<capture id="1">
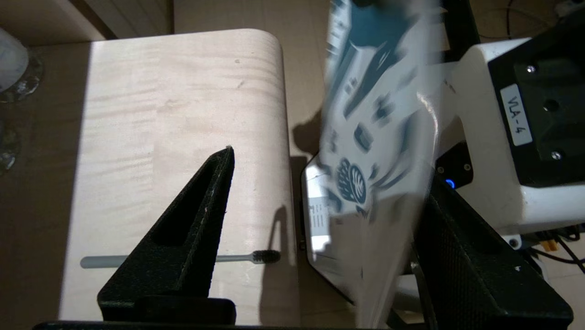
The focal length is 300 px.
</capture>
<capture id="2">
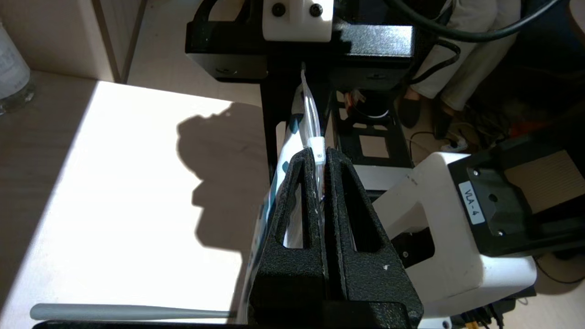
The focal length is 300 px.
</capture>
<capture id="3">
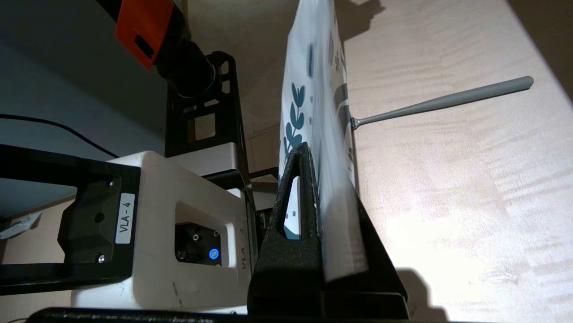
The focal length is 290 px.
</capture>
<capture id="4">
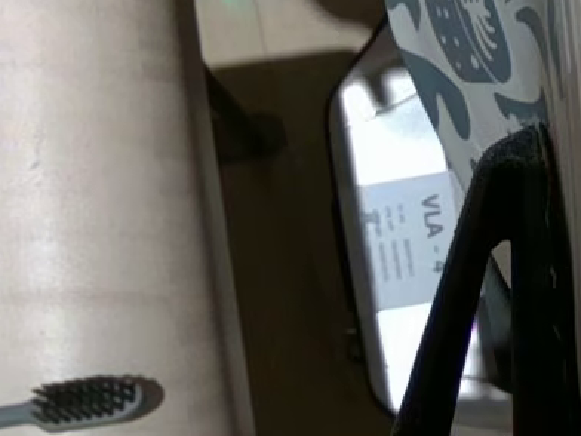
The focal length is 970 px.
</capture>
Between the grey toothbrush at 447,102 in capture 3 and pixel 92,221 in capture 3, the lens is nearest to pixel 92,221 in capture 3.
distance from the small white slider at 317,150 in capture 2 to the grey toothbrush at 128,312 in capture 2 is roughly 21.6 centimetres
